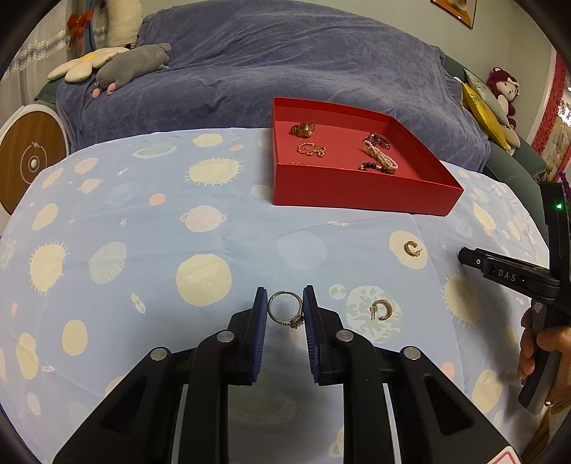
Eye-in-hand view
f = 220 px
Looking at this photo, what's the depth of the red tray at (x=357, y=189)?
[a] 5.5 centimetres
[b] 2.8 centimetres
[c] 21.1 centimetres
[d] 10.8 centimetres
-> c
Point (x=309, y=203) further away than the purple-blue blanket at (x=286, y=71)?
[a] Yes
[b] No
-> b
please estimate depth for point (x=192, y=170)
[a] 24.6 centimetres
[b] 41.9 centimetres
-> a
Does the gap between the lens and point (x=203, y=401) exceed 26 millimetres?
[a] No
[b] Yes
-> b
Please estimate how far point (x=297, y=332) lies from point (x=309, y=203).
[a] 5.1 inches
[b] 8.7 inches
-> a
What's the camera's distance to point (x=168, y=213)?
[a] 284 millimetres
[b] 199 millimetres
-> b
